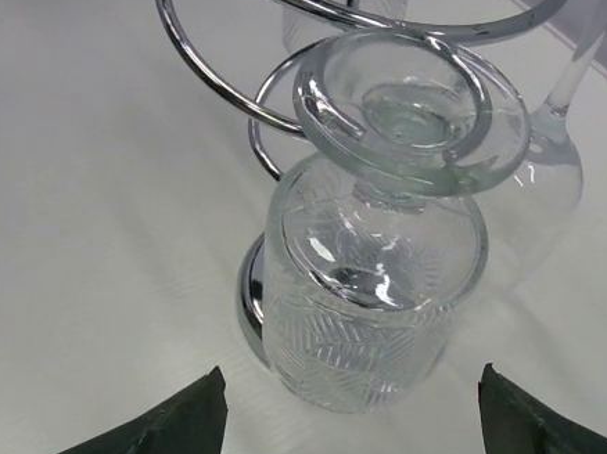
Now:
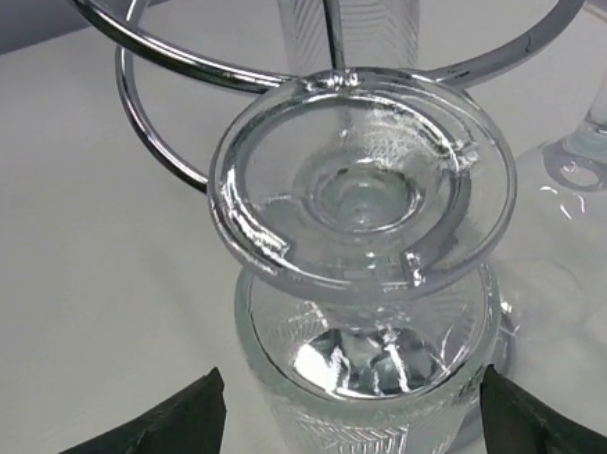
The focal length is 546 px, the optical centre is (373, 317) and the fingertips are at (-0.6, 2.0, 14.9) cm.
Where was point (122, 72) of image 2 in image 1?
out of view
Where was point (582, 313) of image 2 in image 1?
[514, 279]
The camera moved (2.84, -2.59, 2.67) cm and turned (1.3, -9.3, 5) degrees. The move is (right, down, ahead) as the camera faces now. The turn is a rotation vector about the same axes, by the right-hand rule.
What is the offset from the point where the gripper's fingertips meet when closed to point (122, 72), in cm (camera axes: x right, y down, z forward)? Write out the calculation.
In image 1: out of view, so can't triangulate
Depth: about 17.3 cm
Right of the camera: about -8.1 cm
Down from the camera: about -7.9 cm
Offset = (right, down, depth) - fingertips = (-8.1, -7.9, 17.3) - (-0.6, 2.0, 14.9) = (-7.5, -9.9, 2.4) cm
Between the fingers? no
